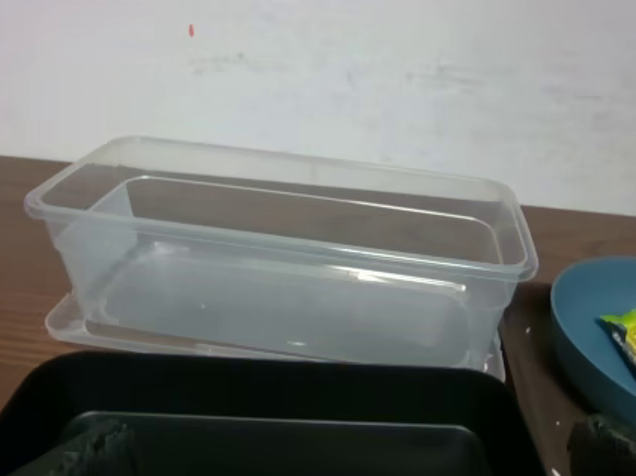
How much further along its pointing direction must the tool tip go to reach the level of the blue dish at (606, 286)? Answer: Close to 0.287 m.
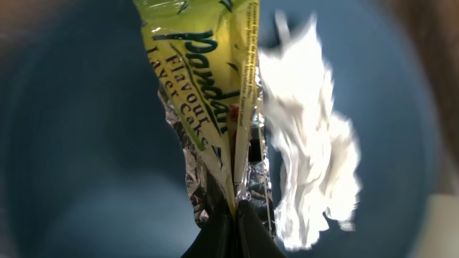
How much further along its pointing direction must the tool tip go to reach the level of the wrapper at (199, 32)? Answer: Close to 0.022 m.
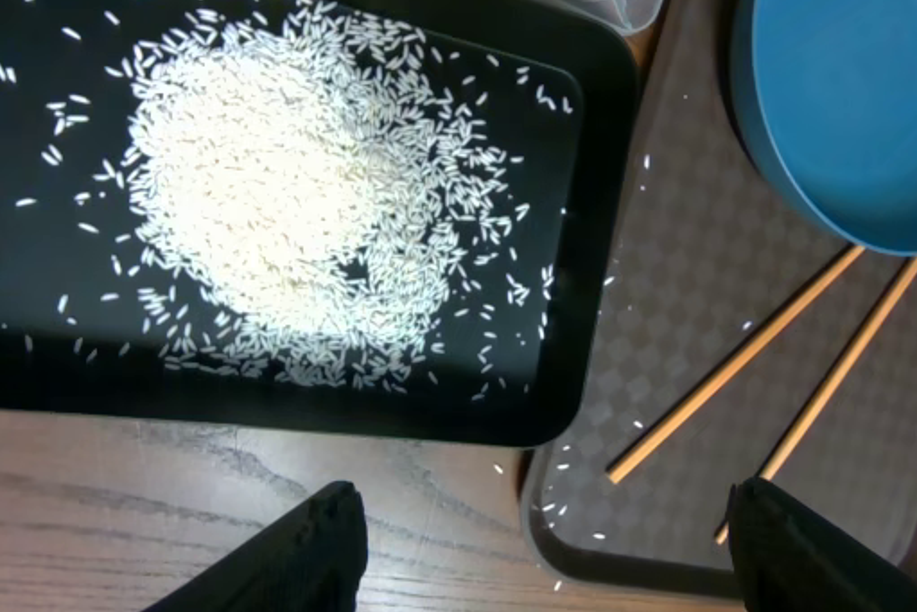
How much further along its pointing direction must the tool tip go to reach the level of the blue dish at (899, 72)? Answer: Close to 0.295 m.
